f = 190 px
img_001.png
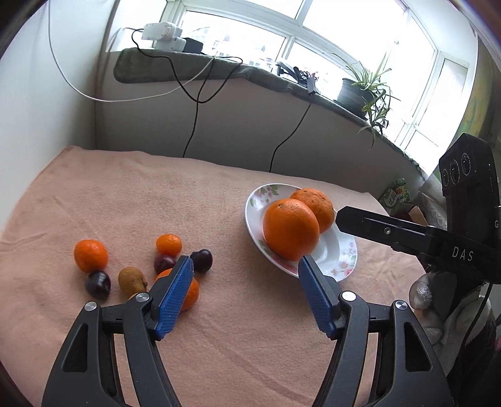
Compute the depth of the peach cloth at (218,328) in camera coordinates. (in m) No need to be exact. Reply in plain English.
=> Along the camera's viewing axis, the peach cloth at (218,328) is 0.15 m out.
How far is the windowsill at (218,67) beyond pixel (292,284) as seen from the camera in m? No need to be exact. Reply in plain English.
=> Subtracting the depth of pixel (292,284) from that of the windowsill at (218,67) gives 0.13 m.
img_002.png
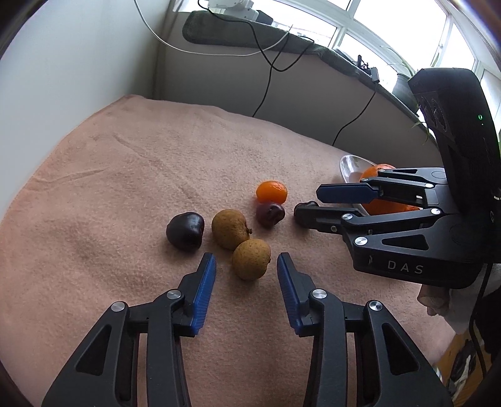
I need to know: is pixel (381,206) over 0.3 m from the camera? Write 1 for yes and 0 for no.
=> 0
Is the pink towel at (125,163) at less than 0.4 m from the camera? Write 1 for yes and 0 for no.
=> 1
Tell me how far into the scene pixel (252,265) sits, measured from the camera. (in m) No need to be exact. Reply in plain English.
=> Measured from the camera, pixel (252,265) is 0.11 m away.
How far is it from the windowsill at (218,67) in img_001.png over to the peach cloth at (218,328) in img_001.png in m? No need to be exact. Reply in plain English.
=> The segment joining the windowsill at (218,67) in img_001.png and the peach cloth at (218,328) in img_001.png has a length of 0.46 m.
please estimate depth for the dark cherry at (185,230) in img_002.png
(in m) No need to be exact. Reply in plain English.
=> The range from the camera to the dark cherry at (185,230) in img_002.png is 0.12 m.
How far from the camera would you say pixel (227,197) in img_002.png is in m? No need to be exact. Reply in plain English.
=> Pixel (227,197) in img_002.png lies at roughly 0.17 m from the camera.
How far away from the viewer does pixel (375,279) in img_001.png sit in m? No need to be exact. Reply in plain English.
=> Pixel (375,279) in img_001.png appears at a camera distance of 0.26 m.
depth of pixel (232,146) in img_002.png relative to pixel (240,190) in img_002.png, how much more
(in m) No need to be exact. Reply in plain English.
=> Subtracting the depth of pixel (240,190) in img_002.png from that of pixel (232,146) in img_002.png gives 0.05 m.
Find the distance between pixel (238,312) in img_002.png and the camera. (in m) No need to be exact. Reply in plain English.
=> Along the camera's viewing axis, pixel (238,312) in img_002.png is 0.11 m out.
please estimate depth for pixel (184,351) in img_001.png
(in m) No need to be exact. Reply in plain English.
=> Along the camera's viewing axis, pixel (184,351) in img_001.png is 0.12 m out.
